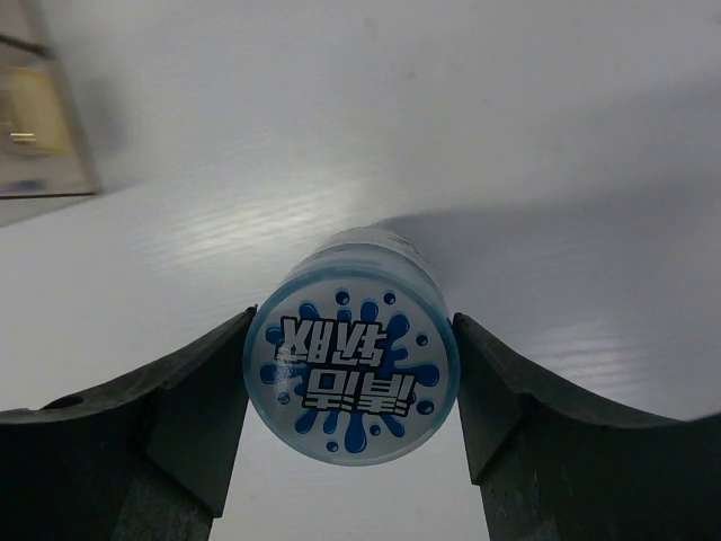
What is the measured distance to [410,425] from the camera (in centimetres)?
12.2

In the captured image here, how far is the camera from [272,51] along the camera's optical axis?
0.696 ft

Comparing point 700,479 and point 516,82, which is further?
point 516,82

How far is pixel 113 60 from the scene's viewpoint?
0.23 metres

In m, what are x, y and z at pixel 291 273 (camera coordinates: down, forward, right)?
(0.002, 0.130, -0.023)

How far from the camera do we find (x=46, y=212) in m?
0.25

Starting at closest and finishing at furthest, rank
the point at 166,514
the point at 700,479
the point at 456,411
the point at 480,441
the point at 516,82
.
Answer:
the point at 700,479, the point at 166,514, the point at 480,441, the point at 516,82, the point at 456,411

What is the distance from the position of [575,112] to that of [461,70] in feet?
0.17

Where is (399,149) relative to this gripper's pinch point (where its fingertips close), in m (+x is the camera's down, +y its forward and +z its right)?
(-0.075, 0.060, 0.020)

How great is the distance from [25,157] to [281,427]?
19.1 centimetres

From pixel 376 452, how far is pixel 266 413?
33mm

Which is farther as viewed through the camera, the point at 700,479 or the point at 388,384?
the point at 388,384

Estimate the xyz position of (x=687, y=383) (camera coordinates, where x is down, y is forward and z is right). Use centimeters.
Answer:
(5.5, 20.5, 14.9)

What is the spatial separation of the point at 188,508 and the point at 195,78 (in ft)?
0.66

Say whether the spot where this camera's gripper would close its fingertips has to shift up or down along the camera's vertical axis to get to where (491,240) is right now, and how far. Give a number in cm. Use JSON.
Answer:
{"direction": "up", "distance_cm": 3.2}

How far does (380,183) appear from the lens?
214mm

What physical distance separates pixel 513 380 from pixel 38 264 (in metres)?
0.28

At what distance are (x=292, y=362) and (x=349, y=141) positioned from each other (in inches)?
5.02

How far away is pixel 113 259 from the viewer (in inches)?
9.81

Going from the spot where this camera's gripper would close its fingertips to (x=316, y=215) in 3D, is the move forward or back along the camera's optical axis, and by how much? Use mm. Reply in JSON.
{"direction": "forward", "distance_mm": 74}

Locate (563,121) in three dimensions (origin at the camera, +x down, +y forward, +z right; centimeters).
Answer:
(-6.5, 19.4, 8.6)

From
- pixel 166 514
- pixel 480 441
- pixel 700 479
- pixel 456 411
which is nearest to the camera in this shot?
pixel 700 479

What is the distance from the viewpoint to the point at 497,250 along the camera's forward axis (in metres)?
0.21

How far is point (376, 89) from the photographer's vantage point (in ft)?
0.68

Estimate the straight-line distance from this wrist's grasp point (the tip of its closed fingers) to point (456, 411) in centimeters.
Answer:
10.9

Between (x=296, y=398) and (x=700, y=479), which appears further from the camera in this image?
(x=296, y=398)

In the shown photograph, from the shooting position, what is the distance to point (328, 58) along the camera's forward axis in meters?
0.21
